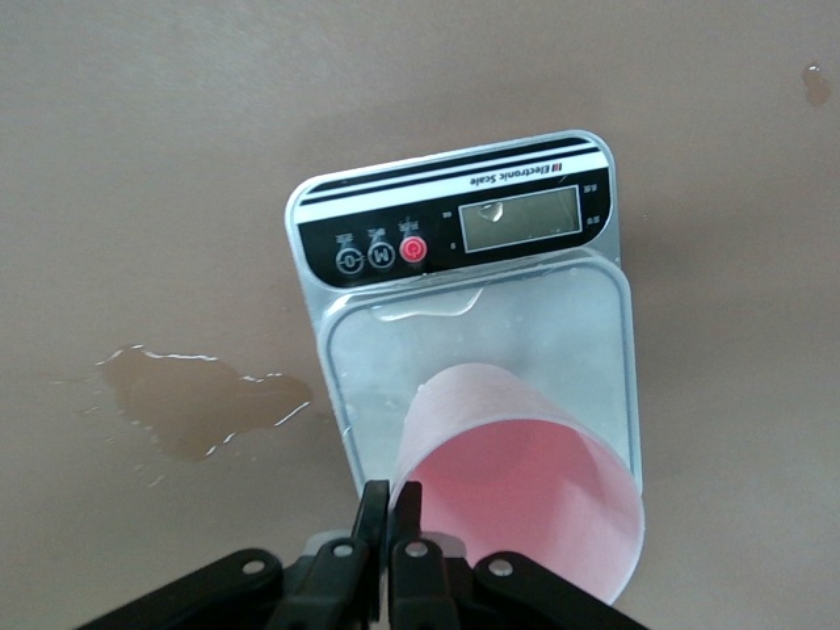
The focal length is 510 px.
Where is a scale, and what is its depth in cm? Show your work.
Position in the image: (441, 261)
Opposite edges: (317, 345), (630, 307)
Size in the image = sqrt((630 - 317)**2 + (345 - 307)**2) = 315 px
True size ~ 14.5 cm
Distance from the camera = focal length * true size / size in the image = 510 * 14.5 / 315 = 23.5 cm
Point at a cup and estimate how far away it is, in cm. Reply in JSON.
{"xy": [517, 478], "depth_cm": 21.9}
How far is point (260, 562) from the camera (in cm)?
11.0
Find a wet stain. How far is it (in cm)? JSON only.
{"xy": [193, 403], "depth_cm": 27.1}
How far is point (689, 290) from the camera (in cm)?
27.0
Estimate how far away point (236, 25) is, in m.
0.22
